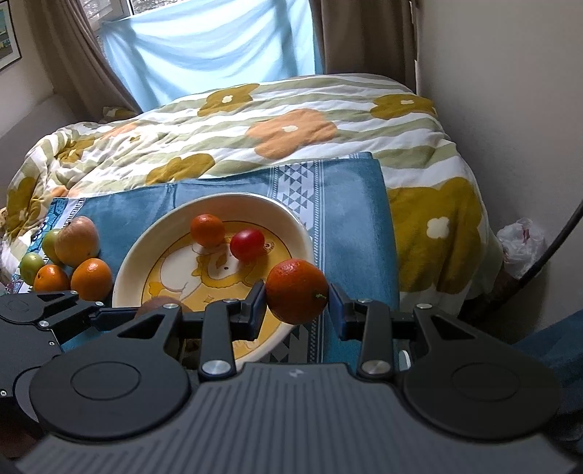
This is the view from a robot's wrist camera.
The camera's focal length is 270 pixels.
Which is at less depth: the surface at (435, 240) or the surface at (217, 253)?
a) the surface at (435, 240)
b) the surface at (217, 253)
b) the surface at (217, 253)

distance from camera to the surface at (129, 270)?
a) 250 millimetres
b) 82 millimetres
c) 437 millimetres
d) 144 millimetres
a) 250 millimetres

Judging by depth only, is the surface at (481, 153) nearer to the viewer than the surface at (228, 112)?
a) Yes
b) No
a) Yes

